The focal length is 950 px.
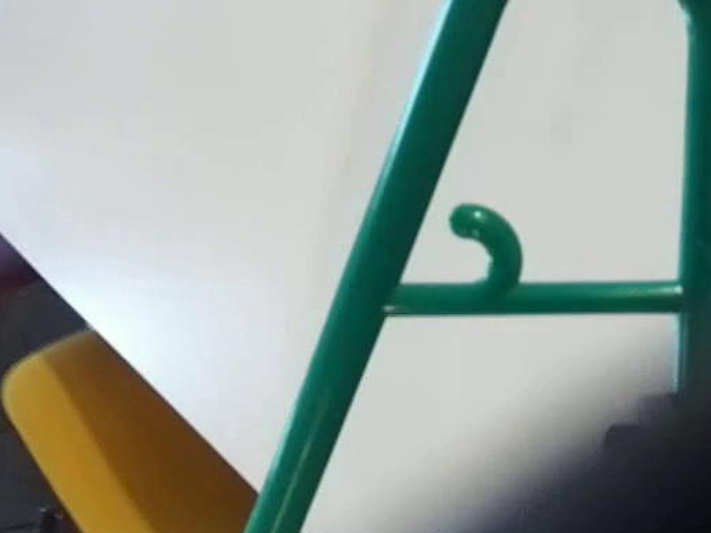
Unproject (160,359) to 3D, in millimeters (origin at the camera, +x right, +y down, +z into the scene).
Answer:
(-156, 78, 812)

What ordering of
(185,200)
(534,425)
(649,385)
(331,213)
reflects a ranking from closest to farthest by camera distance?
(649,385)
(534,425)
(331,213)
(185,200)

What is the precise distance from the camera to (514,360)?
0.516 metres

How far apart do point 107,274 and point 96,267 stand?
0.060 ft

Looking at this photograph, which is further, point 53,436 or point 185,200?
point 53,436

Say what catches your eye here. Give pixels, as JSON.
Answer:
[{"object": "hanger", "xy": [599, 296]}]

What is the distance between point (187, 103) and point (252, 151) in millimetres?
75

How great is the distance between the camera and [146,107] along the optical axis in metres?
0.746

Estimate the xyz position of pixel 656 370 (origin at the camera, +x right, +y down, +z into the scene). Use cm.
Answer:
(14.7, 5.0, 44.6)

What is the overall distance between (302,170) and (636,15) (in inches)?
10.28

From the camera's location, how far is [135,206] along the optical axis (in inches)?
30.96

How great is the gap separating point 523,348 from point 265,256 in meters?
0.228

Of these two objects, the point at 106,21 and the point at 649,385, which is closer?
the point at 649,385

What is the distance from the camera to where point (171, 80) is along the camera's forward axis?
714 millimetres

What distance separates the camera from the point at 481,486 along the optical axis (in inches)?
21.85

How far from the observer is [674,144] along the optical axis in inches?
16.62

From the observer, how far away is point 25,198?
93.0cm

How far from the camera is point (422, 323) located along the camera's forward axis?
56.9 centimetres
